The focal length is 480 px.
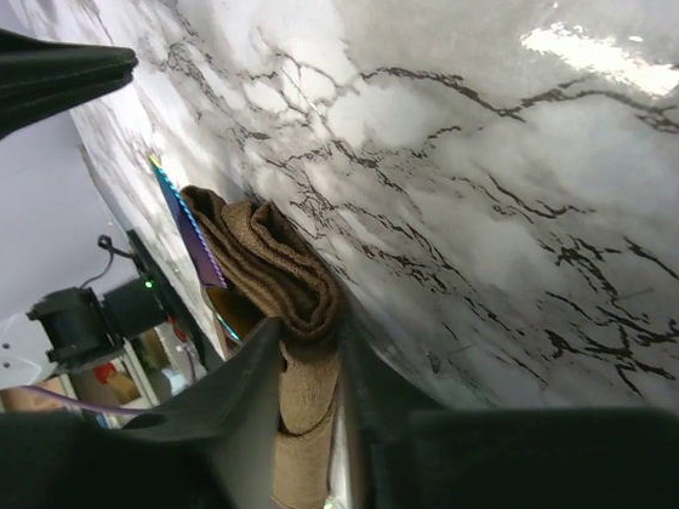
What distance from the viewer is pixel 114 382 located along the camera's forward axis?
2.453m

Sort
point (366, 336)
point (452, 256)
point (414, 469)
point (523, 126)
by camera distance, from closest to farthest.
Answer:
point (414, 469)
point (523, 126)
point (452, 256)
point (366, 336)

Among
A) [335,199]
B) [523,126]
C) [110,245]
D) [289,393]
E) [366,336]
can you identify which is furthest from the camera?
[110,245]

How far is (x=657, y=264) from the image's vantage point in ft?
0.208

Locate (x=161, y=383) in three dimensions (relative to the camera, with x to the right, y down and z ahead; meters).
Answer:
(-0.929, 0.675, 2.446)

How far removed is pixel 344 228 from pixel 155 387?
253.2cm

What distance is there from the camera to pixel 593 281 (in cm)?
7.3

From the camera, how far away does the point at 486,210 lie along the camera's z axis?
3.33 inches

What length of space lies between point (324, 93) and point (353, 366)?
0.062 m

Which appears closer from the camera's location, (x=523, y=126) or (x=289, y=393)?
(x=523, y=126)

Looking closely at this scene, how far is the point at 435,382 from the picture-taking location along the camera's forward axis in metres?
0.126

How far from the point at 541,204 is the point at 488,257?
17mm

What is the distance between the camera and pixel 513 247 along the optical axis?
8.3 centimetres

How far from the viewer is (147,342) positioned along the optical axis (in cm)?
259.2

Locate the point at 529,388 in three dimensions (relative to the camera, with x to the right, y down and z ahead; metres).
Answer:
(0.038, 0.027, 0.096)

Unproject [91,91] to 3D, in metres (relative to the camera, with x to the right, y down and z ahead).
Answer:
(-0.074, -0.049, 0.141)

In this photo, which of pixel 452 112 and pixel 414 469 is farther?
pixel 452 112

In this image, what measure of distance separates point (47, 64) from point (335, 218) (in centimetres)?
9.0

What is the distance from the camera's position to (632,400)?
0.250 ft

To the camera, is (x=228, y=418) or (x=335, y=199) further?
(x=335, y=199)

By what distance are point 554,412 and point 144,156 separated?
0.329 m

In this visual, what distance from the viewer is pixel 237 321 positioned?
176mm

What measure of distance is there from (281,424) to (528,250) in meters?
0.146
